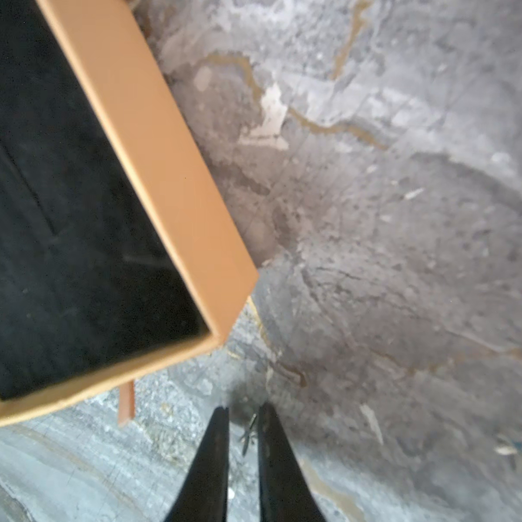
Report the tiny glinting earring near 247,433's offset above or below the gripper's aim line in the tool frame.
Down 0.8 cm.
